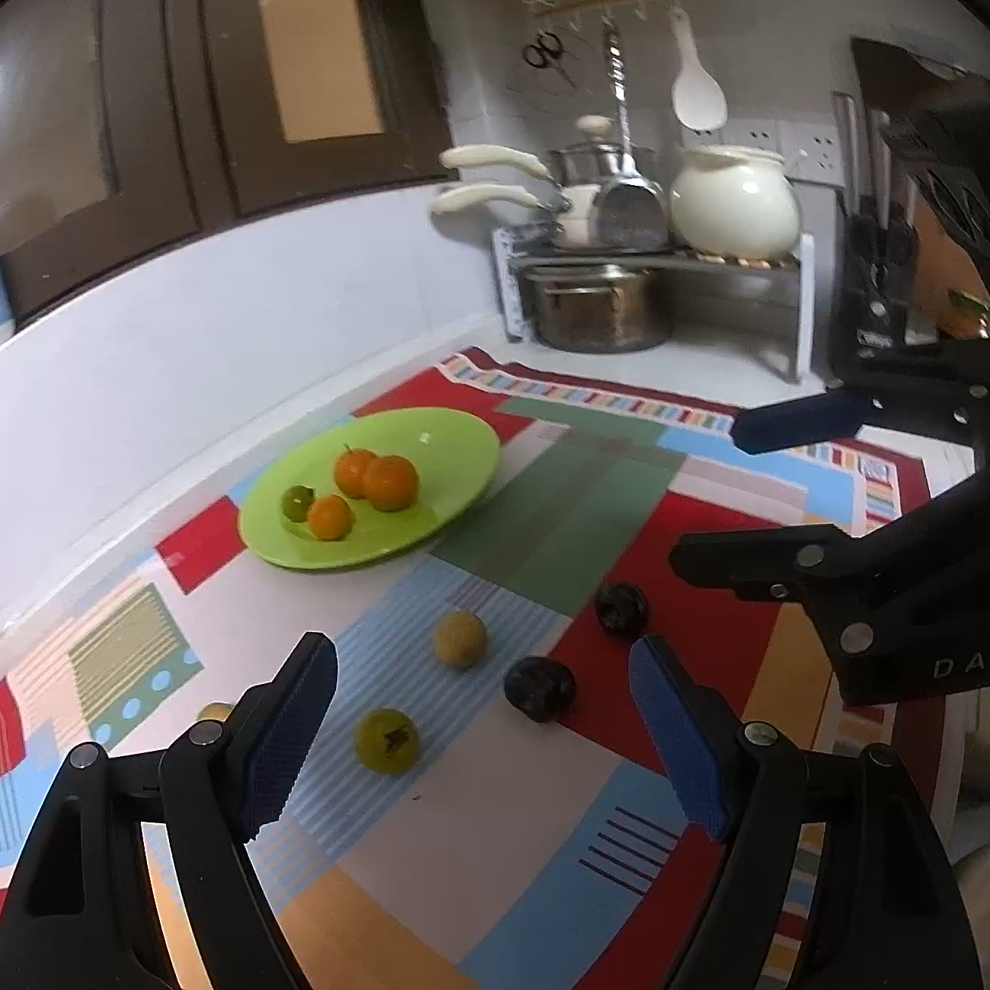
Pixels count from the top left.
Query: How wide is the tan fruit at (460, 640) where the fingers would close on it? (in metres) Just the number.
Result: 0.027
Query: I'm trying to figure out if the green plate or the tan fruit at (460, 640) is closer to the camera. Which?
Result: tan fruit
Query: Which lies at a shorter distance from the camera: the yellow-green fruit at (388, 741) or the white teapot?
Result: yellow-green fruit
